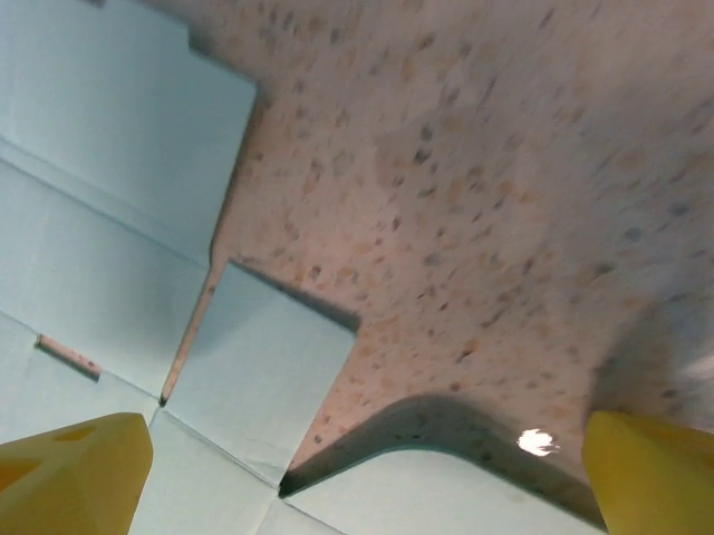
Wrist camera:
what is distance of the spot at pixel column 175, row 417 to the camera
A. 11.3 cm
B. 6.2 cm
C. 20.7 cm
A
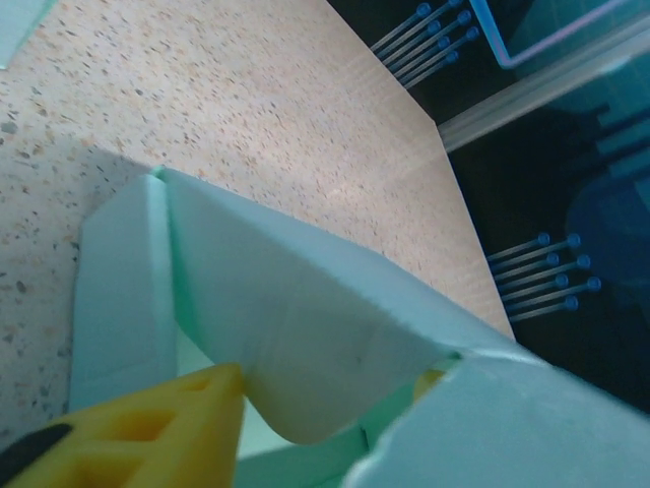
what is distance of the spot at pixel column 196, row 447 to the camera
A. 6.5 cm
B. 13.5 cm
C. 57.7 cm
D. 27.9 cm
A
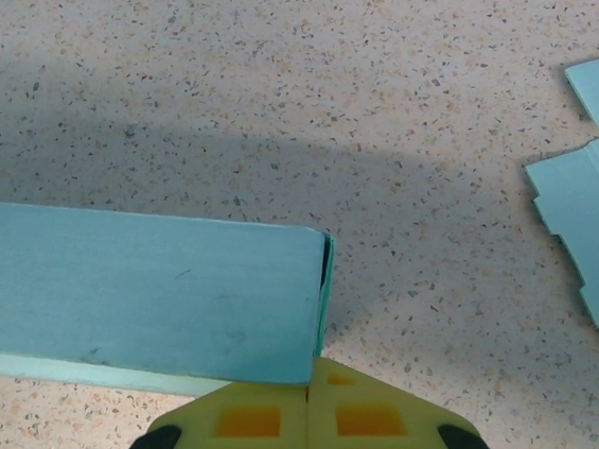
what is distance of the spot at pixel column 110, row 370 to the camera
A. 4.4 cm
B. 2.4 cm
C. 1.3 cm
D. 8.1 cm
D
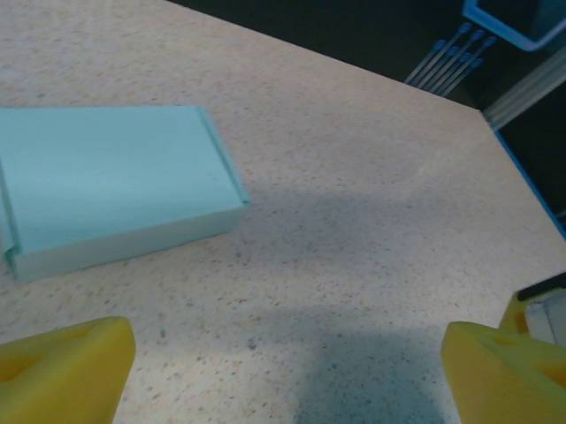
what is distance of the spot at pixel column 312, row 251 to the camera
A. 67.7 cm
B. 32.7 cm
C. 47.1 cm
B
